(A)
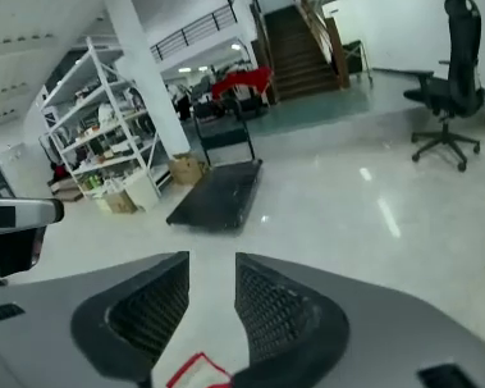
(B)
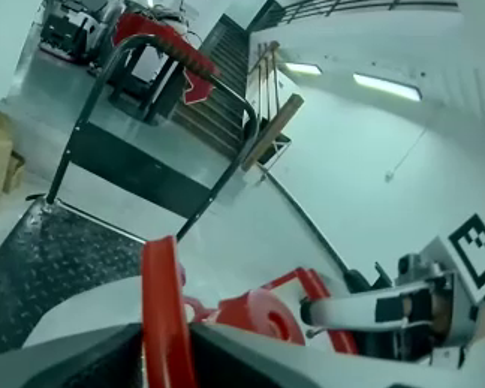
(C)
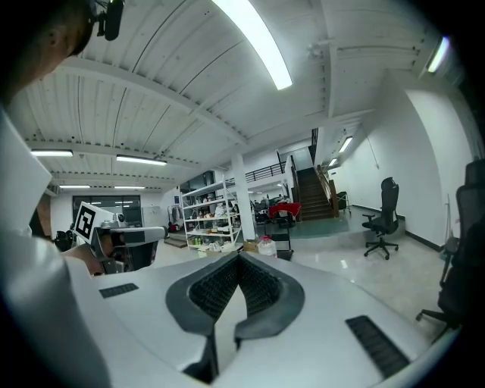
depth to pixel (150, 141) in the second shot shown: 1.70 m
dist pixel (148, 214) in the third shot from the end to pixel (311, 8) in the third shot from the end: 5.59 m
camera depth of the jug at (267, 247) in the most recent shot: 1.57 m
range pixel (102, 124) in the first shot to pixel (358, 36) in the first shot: 5.90 m
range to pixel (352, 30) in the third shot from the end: 3.63 m
